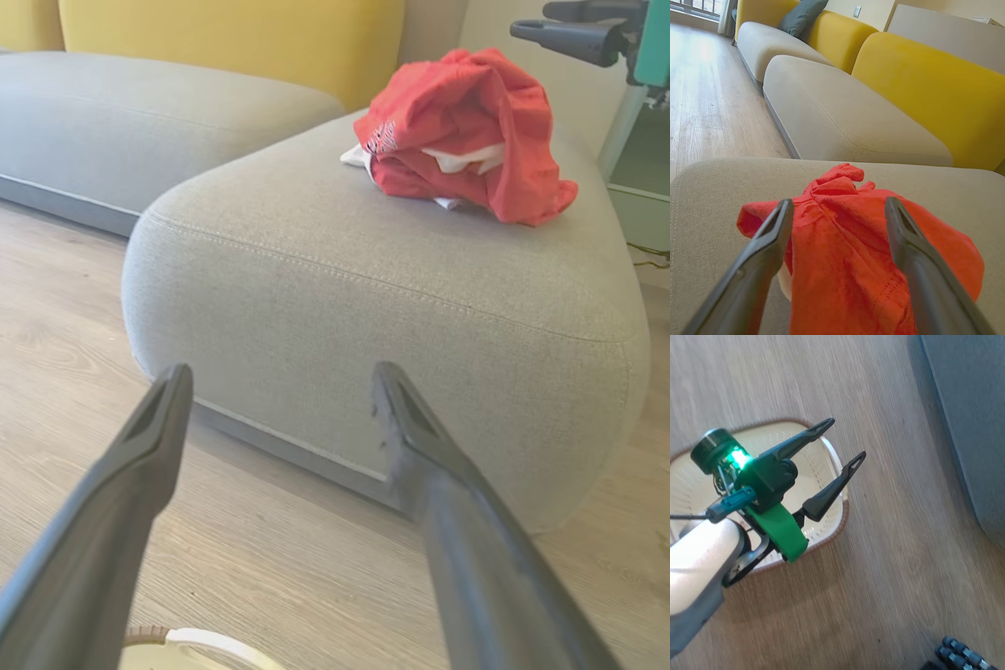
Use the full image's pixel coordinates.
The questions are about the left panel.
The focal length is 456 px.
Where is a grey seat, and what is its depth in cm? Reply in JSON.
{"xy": [356, 280], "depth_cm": 44.5}
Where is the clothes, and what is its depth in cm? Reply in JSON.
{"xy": [462, 131], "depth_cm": 44.7}
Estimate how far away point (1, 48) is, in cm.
168.1
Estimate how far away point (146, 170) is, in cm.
99.0
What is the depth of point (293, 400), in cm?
52.4
